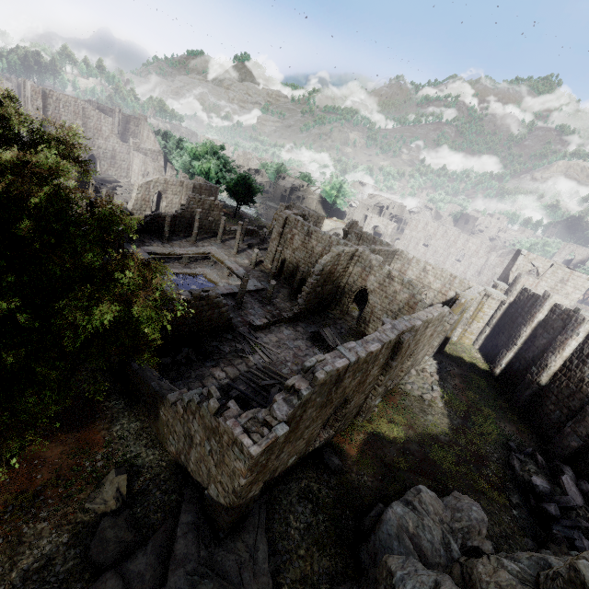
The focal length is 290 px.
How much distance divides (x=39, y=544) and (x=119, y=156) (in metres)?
61.8

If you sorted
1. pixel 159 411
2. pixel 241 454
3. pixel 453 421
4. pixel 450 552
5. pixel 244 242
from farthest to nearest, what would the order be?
pixel 244 242 → pixel 453 421 → pixel 159 411 → pixel 450 552 → pixel 241 454

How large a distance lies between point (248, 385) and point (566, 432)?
20.0 metres

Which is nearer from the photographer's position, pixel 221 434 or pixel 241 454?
pixel 241 454

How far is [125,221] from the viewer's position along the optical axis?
8.69 metres

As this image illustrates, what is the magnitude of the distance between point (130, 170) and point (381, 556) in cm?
6738

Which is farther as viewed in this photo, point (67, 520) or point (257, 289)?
point (257, 289)

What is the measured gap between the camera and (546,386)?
21.5 m

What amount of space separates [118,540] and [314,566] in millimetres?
6841

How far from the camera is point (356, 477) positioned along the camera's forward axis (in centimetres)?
1430

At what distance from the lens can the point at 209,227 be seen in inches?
1518

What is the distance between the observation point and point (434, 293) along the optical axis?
107ft

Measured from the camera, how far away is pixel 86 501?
1077 cm

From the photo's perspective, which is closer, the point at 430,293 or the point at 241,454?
the point at 241,454

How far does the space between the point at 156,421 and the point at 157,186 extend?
39.0 meters

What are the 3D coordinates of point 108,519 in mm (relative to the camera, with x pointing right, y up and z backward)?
(-6363, -7682, -10055)

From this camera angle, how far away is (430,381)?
22.3 metres

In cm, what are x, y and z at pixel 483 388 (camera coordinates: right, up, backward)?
(1552, -774, -2417)

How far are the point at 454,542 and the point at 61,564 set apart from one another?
1312 cm

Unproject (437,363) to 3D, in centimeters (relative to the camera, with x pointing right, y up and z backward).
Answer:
(1256, -610, -2584)

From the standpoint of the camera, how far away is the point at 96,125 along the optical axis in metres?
50.4

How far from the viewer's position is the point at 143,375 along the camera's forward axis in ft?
47.2

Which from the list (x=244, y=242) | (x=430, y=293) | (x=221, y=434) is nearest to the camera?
(x=221, y=434)
